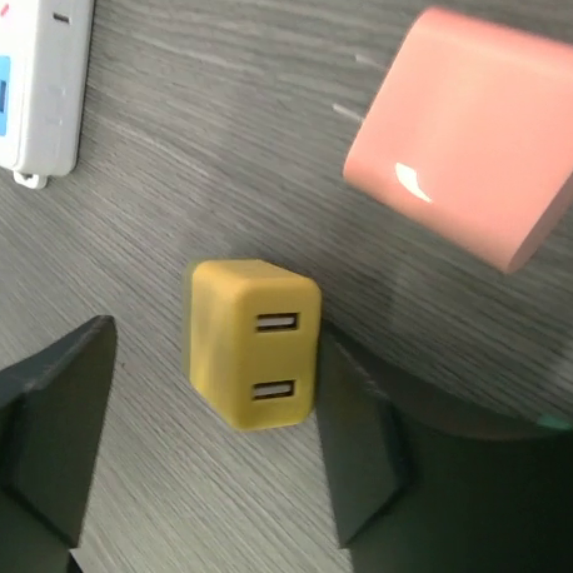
(1) Which side of the fingers is the yellow plug seen at (254, 315) on, and how far over?
Solution: 1.2 cm right.
(2) What's the z-distance of the power strip seen at (20, 23) from the camera?
(A) 19.9 cm
(B) 13.2 cm
(C) 8.7 cm
Solution: (A)
(3) Give me the side offset to the power strip seen at (20, 23), measured from the fingertips.
(A) 7.9 cm left
(B) 7.9 cm right
Solution: (A)
(4) How much distance separates the camera from the yellow plug seen at (254, 315)?
(A) 8.2 cm
(B) 12.5 cm
Solution: (B)
